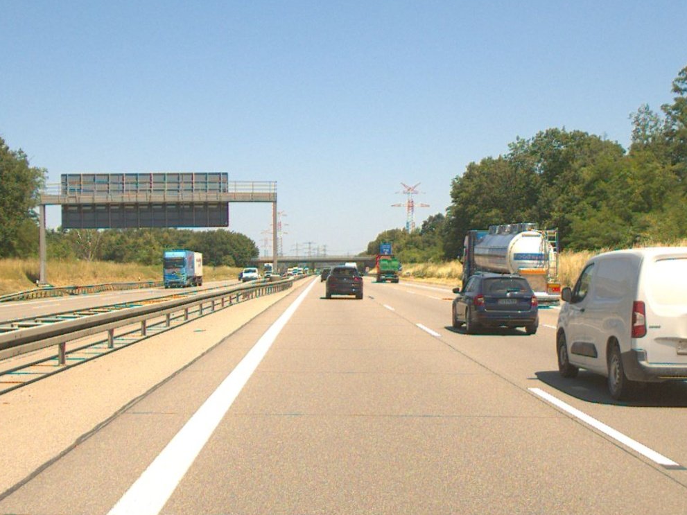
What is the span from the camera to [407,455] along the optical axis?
370 inches

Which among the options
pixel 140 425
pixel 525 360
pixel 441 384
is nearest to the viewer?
pixel 140 425

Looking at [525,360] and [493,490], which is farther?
[525,360]

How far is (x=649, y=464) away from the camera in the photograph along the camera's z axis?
909cm

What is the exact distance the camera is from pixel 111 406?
1262 cm

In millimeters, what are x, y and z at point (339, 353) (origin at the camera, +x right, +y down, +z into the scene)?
(-82, 1699, 20689)

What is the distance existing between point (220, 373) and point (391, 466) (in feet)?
26.7

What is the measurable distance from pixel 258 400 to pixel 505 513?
6493 mm

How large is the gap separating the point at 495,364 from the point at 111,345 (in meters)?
7.59

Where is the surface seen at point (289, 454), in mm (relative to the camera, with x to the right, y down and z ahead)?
(-454, 1577, 9405)

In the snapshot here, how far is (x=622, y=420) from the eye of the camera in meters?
11.7

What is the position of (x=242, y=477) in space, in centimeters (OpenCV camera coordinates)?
(-75, 156, 832)

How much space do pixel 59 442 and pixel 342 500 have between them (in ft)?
11.3

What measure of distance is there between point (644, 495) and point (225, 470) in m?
3.16

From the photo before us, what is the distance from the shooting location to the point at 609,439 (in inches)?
416

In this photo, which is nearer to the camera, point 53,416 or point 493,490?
point 493,490

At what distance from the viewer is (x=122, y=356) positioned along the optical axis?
1970cm

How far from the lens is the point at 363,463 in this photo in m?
9.00

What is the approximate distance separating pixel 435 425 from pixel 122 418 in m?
3.25

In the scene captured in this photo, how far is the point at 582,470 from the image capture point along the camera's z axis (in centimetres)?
864

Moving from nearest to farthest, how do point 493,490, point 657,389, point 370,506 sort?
point 370,506
point 493,490
point 657,389

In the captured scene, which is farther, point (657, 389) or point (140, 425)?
point (657, 389)

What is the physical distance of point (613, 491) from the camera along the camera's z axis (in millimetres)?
7938
